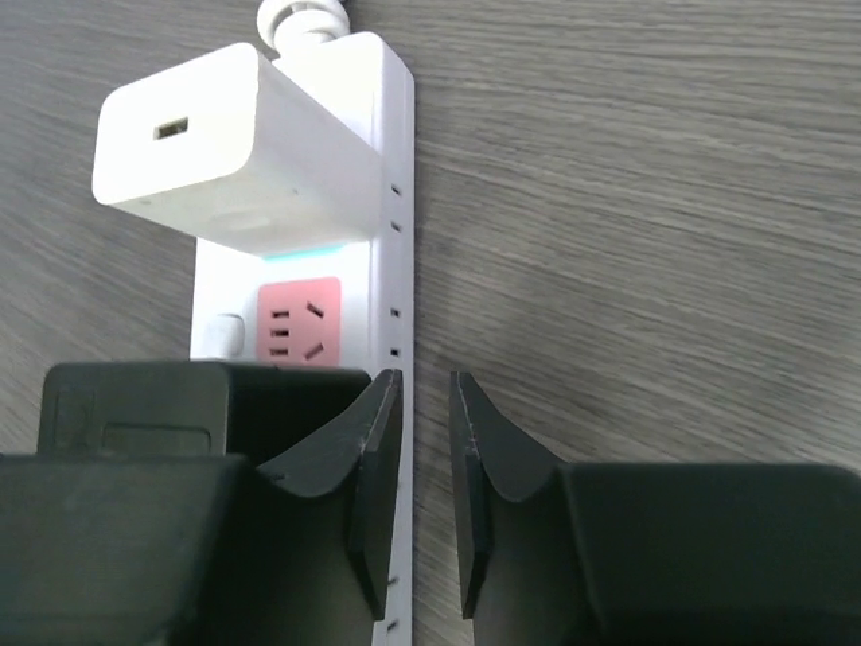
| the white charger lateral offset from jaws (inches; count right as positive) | -1.6 |
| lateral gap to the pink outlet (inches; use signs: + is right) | -1.5 |
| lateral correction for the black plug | left |
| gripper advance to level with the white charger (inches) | 0.7 |
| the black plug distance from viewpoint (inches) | 4.5 |
